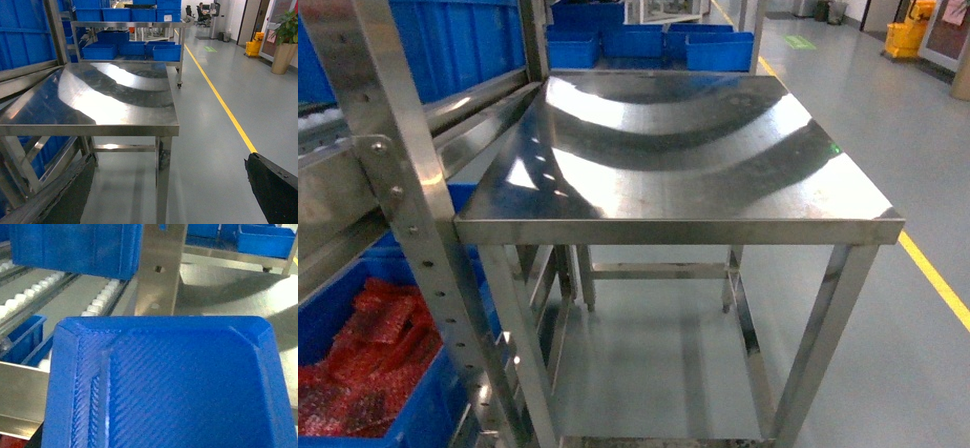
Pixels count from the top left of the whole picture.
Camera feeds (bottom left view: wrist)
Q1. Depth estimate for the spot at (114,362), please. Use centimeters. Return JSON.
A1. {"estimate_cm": 6.6}

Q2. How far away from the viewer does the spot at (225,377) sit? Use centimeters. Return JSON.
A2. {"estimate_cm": 6.4}

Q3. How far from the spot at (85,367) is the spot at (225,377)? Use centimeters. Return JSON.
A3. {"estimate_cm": 2.8}

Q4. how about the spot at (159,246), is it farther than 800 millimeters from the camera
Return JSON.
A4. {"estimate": false}

